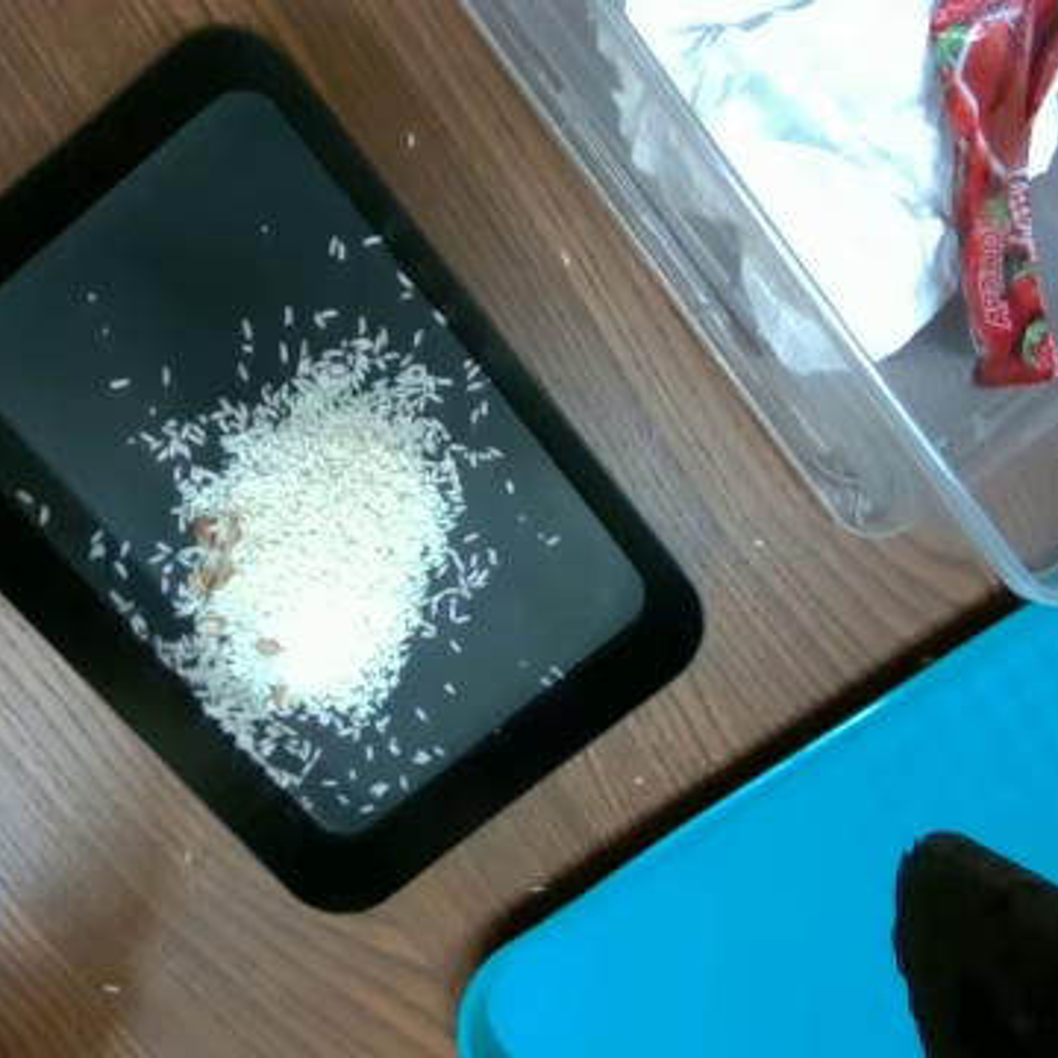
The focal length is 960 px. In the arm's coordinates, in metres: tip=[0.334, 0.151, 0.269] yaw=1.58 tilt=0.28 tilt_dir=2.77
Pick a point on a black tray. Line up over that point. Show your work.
Black tray: at (145, 251)
Going straight down, the gripper lands at: (367, 483)
Error right in the image ≈ -0.078 m
Error up in the image ≈ 0.085 m
Image right, in the arm's axes = (cos(yaw), sin(yaw)) = (cos(1.58), sin(1.58)) = (-0.009, 1.000)
Image up, in the arm's axes = (-sin(yaw), cos(yaw)) = (-1.000, -0.009)
Move = error right × image right + error up × image up = -0.078 × (-0.009, 1.000) + 0.085 × (-1.000, -0.009) = (-0.084, -0.079) m
New position = tip + move = (0.334, 0.151) + (-0.084, -0.079) = (0.250, 0.072) m
Length of the move = √((-0.084)² + (-0.079)²) = 0.115 m
Lined up before the move (within 0.02 m)? 0.115 ≥ 0.02, so no
